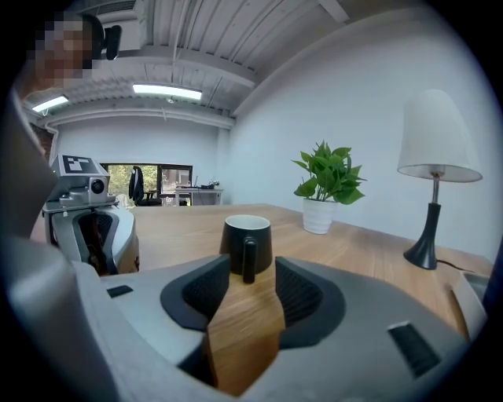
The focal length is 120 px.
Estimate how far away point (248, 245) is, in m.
0.126
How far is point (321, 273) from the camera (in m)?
0.062
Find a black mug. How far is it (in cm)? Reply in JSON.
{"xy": [247, 240], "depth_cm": 12.8}
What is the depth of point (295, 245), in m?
0.252
